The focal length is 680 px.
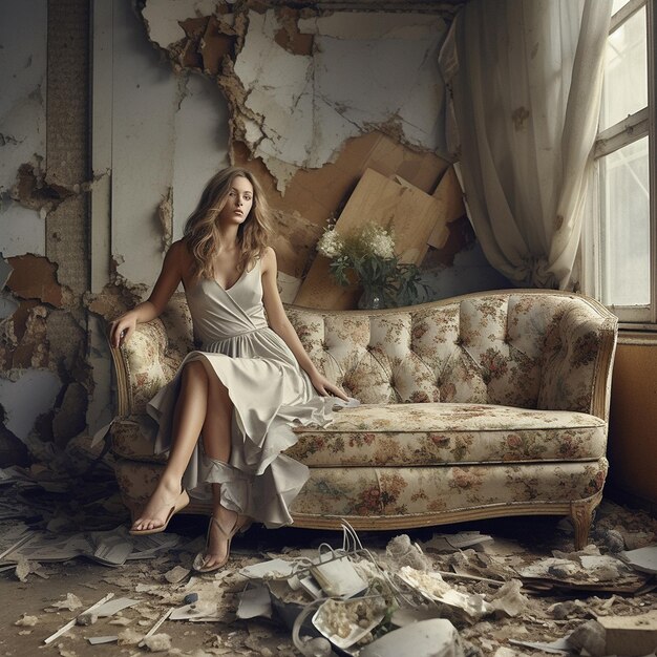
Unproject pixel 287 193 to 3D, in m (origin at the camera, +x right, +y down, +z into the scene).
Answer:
(-0.24, -0.77, 3.87)

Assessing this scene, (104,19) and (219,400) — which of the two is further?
(104,19)

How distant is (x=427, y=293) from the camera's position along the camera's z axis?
3.90 meters

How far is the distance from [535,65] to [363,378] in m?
1.83

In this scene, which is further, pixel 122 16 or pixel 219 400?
pixel 122 16

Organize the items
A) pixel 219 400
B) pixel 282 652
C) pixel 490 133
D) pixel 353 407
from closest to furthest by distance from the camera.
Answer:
1. pixel 282 652
2. pixel 219 400
3. pixel 353 407
4. pixel 490 133

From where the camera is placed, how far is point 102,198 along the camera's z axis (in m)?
3.81

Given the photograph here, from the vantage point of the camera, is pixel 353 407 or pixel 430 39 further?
pixel 430 39

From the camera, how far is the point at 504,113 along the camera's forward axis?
11.9 ft

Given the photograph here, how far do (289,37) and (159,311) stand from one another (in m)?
1.93

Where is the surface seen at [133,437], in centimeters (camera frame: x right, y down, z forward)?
(-72, 40, 250)

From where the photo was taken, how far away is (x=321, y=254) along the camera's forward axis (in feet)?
12.4

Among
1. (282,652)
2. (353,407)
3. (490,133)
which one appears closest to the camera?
(282,652)

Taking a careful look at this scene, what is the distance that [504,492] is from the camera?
2.46m

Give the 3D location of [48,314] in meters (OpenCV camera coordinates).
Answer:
(-1.59, -0.08, 3.84)

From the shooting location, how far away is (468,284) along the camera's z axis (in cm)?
398

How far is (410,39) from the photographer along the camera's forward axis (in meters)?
3.93

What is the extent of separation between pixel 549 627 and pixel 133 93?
3374 millimetres

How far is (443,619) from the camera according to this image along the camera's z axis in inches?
64.6

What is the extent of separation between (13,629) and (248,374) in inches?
41.0

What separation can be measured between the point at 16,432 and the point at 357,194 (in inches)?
93.0

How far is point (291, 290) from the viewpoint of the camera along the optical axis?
12.7ft

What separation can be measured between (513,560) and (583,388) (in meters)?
0.73
